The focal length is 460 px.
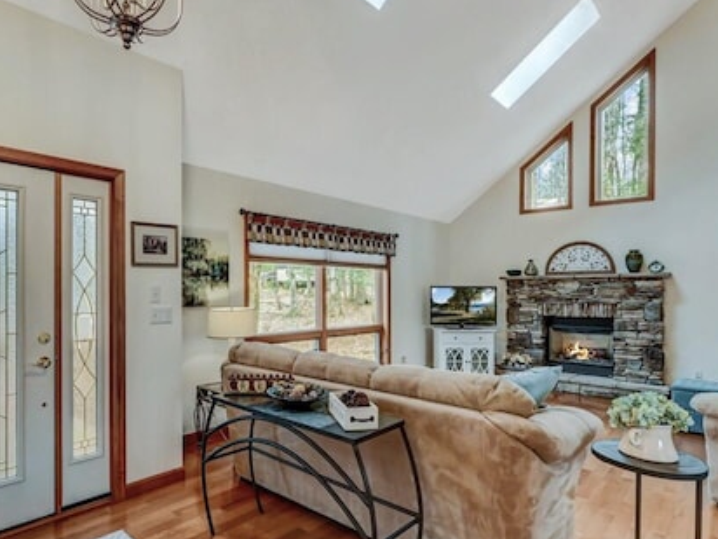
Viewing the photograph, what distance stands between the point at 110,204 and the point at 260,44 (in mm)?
1673

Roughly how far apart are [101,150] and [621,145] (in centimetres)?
644

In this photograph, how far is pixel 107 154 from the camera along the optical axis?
9.20 feet

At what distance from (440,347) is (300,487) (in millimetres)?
4389

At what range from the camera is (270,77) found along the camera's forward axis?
374 centimetres

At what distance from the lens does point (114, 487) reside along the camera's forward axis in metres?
2.76

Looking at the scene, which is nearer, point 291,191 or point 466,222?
point 291,191

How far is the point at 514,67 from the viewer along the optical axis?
17.1ft

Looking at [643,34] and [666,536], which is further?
[643,34]

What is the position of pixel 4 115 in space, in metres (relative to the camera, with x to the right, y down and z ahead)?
(-1.99, -0.86, 2.35)

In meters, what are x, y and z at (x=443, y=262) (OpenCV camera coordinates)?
(1.31, -0.10, 7.78)

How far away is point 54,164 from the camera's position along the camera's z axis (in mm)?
2541

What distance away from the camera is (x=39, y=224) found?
2497 millimetres

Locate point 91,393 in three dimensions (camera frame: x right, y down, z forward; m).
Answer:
(-1.73, 0.80, 2.72)

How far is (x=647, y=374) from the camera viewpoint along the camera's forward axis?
6220 mm

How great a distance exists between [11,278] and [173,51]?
73.3 inches

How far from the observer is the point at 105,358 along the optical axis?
2.77 metres

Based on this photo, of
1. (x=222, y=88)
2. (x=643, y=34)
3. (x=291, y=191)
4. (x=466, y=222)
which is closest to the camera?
(x=222, y=88)

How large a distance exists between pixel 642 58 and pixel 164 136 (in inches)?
244

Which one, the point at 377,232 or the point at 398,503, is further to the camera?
the point at 377,232

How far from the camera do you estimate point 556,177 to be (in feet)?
23.3

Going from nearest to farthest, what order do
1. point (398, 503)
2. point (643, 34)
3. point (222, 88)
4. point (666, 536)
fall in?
point (398, 503)
point (666, 536)
point (222, 88)
point (643, 34)

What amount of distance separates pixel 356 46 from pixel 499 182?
13.8 ft
